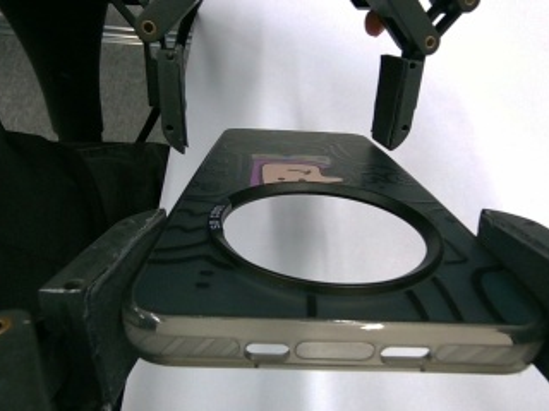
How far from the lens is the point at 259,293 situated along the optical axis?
0.070 metres

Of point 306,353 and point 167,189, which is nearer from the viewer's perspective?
point 306,353

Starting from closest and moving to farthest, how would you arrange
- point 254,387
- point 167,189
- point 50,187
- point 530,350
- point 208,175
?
1. point 530,350
2. point 208,175
3. point 254,387
4. point 167,189
5. point 50,187

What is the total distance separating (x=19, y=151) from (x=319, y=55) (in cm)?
25.8

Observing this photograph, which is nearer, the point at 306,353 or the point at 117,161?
the point at 306,353

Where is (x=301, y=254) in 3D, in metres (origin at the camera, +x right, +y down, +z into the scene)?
(0.017, 0.030, 0.228)

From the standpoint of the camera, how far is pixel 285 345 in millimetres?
65

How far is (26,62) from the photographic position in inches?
50.12

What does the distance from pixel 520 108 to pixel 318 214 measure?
230mm

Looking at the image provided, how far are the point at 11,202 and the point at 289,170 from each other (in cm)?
20.6

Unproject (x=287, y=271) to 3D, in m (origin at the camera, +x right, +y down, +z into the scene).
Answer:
(0.008, 0.039, 0.221)

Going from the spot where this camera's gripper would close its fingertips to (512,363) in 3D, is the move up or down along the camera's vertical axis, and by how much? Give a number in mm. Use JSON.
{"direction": "down", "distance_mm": 23}

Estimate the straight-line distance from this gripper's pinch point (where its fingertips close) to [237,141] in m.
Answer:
0.083

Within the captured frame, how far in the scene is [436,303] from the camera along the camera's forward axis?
0.069m

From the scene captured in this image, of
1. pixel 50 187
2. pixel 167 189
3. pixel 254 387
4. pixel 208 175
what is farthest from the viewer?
pixel 50 187

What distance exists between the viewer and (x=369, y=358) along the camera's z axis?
2.60 inches

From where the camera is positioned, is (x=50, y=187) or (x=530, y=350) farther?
(x=50, y=187)

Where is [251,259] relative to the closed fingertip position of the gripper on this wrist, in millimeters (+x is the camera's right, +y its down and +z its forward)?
(-27, 26, 111)

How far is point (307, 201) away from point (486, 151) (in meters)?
0.159

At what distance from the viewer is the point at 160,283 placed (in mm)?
73

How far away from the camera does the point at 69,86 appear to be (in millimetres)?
454

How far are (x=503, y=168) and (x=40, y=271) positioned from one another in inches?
13.41

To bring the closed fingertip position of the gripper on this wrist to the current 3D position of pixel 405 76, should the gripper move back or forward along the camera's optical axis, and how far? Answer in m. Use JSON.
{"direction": "forward", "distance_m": 0.049}

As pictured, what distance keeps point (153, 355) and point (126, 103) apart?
128.7 centimetres

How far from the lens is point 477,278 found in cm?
7.7

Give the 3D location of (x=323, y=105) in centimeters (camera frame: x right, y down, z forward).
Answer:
(4.0, -8.1, 30.1)

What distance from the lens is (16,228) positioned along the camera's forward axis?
0.244 meters
